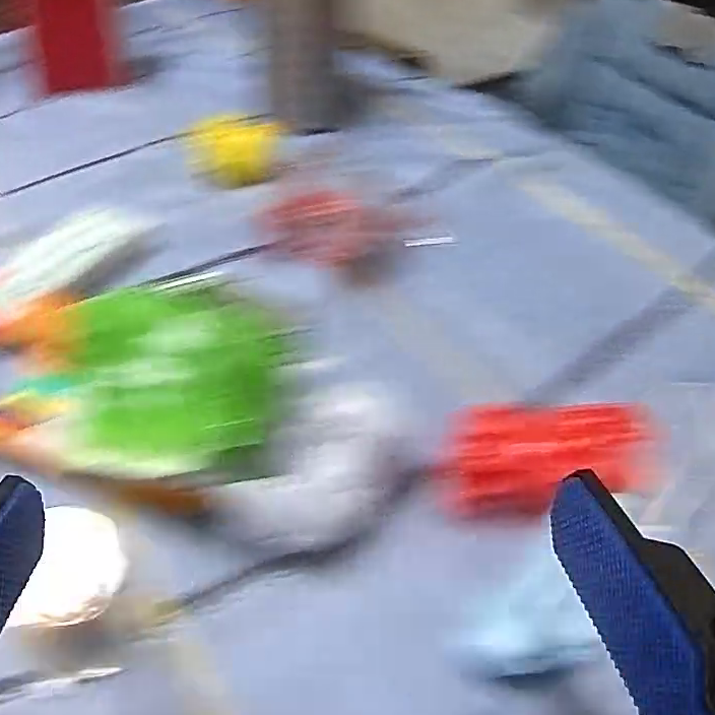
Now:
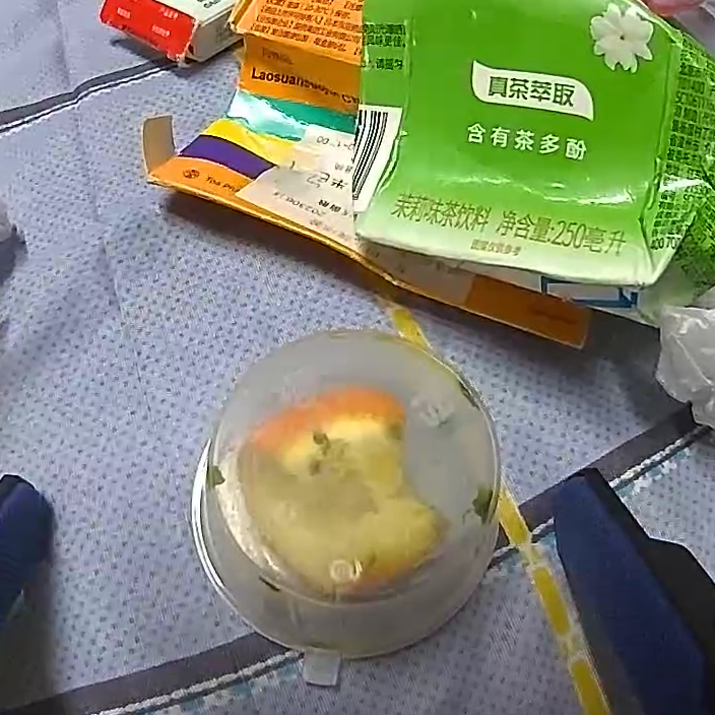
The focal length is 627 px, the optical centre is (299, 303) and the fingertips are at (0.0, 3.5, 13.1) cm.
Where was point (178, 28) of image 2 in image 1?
out of view
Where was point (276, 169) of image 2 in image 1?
[39, 423]
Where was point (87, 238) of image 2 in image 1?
out of view
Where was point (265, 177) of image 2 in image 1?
[30, 429]
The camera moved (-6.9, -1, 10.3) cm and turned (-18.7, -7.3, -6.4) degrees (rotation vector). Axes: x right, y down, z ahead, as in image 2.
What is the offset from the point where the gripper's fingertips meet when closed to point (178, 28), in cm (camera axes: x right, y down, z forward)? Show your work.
In image 1: out of view, so can't triangulate
Estimated depth ≈ 17.1 cm
Right of the camera ≈ -3.6 cm
Down from the camera ≈ -8.2 cm
From the fingertips = (right, down, depth) - fingertips = (-3.6, -8.2, 17.1) - (0.0, 3.5, 13.1) = (-3.6, -11.7, 4.0) cm
Between the fingers? no
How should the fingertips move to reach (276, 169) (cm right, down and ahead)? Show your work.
In image 1: (39, 423)
Lens distortion: too large to triangulate
Estimated depth ≈ 14.8 cm
Right of the camera = (x - centre x) * depth / focal length = (276 - 299) * 14.8 / 627 = -0.5 cm
Down from the camera = (y - centre y) * depth / focal length = (169 - 303) * 14.8 / 627 = -3.2 cm
From the fingertips = (right, down, depth) - fingertips = (-0.5, -3.2, 14.8) - (0.0, 3.5, 13.1) = (-0.5, -6.7, 1.7) cm
Between the fingers? no
